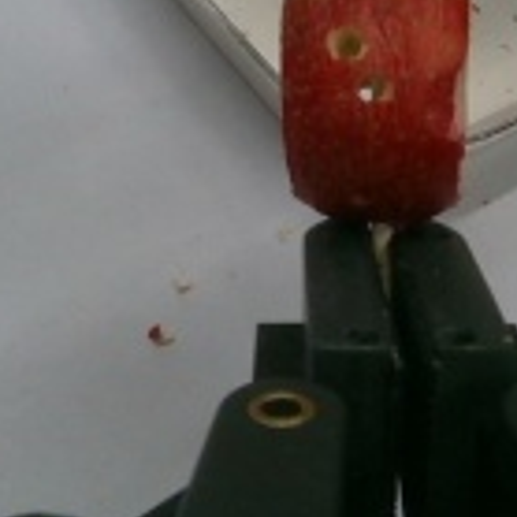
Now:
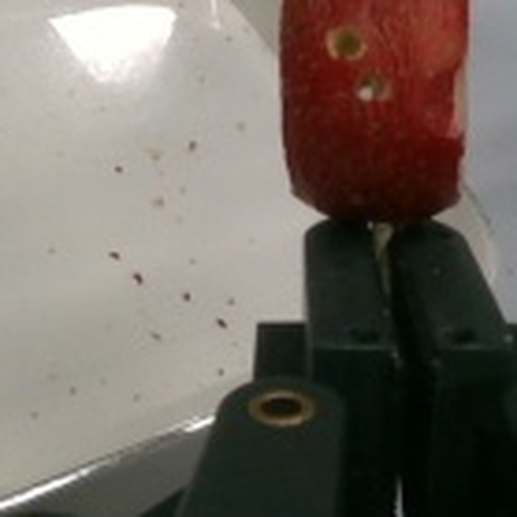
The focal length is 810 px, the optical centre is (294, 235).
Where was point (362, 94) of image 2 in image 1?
moved
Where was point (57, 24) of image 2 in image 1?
out of view
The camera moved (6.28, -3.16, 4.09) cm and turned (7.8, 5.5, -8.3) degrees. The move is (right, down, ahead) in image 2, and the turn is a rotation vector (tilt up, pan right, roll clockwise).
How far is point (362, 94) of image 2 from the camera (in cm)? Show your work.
In image 1: it moved, so can't triangulate
Depth ≈ 8.7 cm
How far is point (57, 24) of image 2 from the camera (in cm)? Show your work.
In image 1: out of view, so can't triangulate
Depth ≈ 21.2 cm
